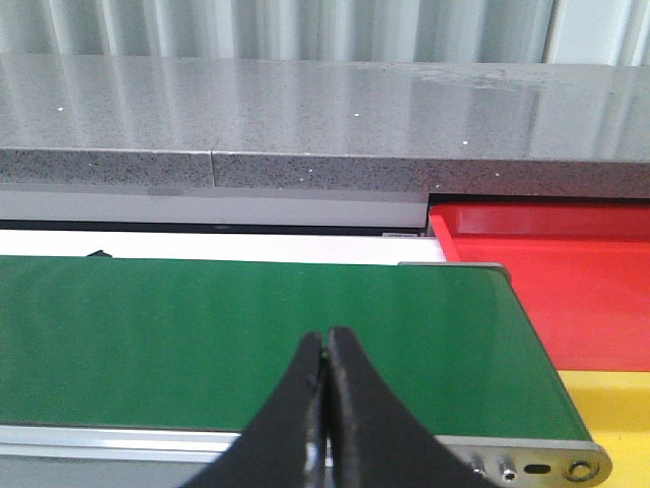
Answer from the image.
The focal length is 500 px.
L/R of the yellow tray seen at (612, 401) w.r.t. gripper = Right
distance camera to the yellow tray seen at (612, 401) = 31.2 centimeters
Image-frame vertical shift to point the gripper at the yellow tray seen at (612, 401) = Down
